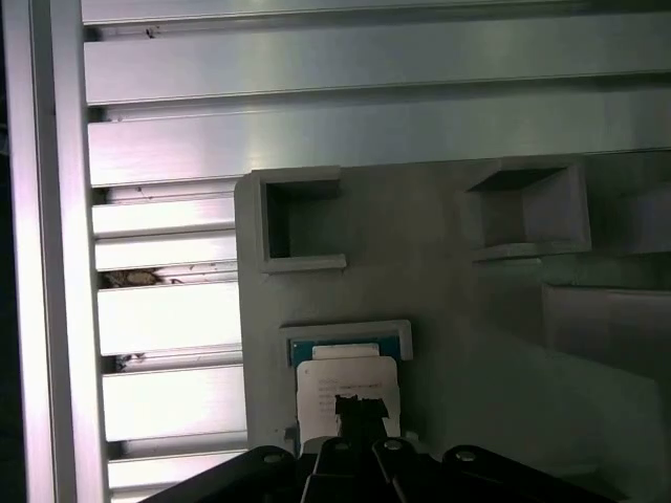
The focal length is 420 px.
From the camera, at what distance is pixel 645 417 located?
19.5 centimetres

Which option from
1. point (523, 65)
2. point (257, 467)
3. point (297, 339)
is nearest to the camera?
point (257, 467)

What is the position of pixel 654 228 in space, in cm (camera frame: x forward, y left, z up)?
(17.2, -13.4, 1.2)

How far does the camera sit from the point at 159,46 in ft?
0.652

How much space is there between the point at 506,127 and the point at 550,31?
55 mm

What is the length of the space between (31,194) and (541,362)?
0.253 metres

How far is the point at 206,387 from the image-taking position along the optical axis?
0.193m

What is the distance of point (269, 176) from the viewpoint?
154mm

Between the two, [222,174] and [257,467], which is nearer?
[257,467]

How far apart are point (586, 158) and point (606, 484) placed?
0.154m

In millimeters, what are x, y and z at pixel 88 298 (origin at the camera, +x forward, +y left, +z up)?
(194, 116, -20)

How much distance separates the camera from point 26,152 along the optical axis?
0.195 m

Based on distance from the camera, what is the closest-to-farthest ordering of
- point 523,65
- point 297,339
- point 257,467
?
point 257,467
point 297,339
point 523,65

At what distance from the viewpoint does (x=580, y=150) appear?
7.99 inches

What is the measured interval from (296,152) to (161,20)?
3.65 inches

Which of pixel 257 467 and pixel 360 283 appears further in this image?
pixel 360 283

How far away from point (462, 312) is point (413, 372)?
0.036 meters

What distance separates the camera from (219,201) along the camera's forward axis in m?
0.197

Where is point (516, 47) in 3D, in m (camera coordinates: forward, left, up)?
(0.204, -0.090, 0.104)

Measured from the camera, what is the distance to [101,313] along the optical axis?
0.194 m

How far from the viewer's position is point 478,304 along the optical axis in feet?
0.633

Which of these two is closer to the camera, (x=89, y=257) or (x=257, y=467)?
(x=257, y=467)

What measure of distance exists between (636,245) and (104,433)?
25.8cm
